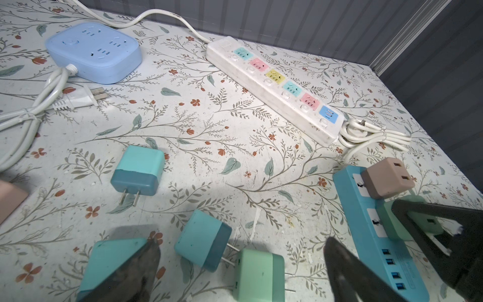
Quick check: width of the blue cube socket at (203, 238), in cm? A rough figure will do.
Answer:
Around 4 cm across.
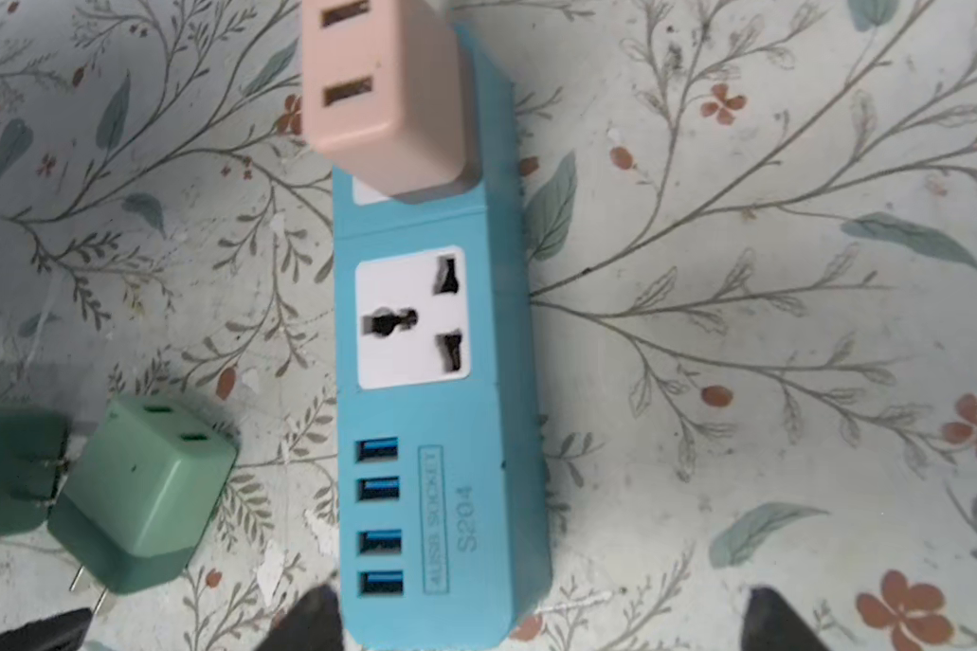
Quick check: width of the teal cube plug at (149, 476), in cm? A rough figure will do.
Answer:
Around 4 cm across.
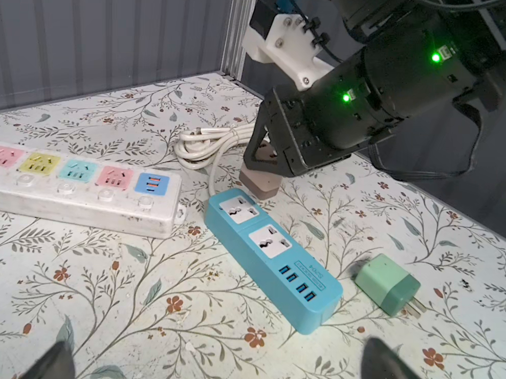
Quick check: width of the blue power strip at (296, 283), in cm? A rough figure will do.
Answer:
Around 6 cm across.
